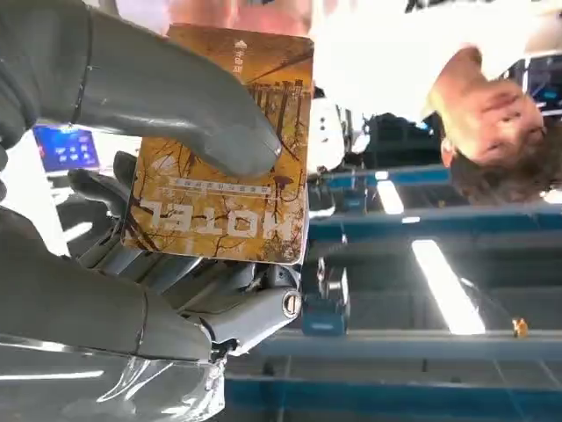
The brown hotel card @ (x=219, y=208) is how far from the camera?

11.7 cm.

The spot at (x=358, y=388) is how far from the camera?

202.4 cm.

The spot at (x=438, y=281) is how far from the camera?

287.7 cm.

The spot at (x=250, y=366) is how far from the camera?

245.6 cm.

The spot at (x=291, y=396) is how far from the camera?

211.5 cm.

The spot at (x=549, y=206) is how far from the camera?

367.0 cm.

